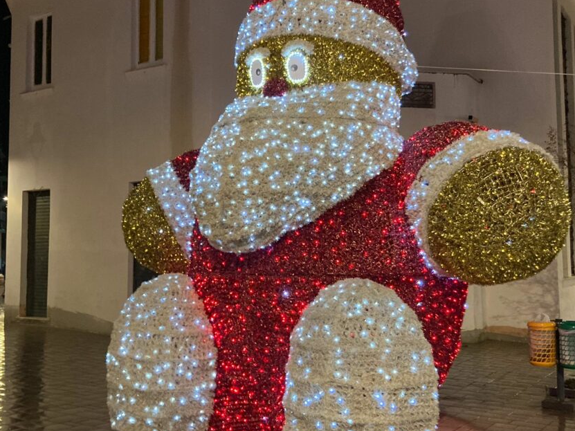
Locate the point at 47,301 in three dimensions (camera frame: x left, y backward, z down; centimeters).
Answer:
(500, -1344, 180)

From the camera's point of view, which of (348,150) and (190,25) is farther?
(190,25)

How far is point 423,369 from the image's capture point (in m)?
4.02

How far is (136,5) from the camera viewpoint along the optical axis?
12.7 metres

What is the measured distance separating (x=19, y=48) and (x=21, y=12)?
85cm

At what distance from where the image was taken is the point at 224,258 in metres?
4.92

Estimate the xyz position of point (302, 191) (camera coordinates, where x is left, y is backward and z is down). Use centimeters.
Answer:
(-9, -413, -15)

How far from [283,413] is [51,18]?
1205 centimetres

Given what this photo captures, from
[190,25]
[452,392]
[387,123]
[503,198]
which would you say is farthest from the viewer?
[190,25]

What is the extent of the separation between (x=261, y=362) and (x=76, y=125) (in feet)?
32.2

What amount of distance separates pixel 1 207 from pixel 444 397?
57.8 metres

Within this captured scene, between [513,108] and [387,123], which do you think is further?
[513,108]

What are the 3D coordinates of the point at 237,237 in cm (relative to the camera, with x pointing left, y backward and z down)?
(32, -423, 14)

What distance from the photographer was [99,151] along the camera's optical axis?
502 inches

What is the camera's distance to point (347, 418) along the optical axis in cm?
391

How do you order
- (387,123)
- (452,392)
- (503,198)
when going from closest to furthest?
(503,198)
(387,123)
(452,392)

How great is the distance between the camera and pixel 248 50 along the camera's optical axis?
4860mm

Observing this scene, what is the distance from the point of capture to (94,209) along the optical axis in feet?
41.9

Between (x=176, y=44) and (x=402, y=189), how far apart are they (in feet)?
27.9

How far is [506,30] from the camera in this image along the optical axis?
12.4 m

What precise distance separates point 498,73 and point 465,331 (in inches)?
191

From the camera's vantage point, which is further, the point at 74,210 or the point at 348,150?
the point at 74,210

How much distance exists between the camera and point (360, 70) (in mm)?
4558
